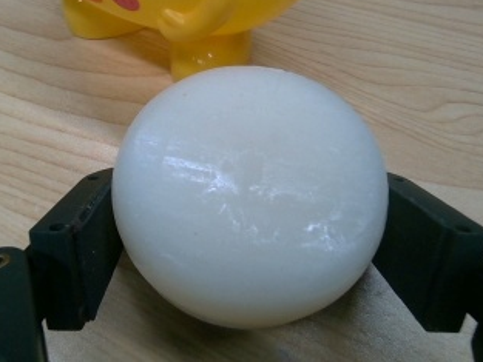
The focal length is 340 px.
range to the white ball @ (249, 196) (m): 0.066
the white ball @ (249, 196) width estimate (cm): 6.0
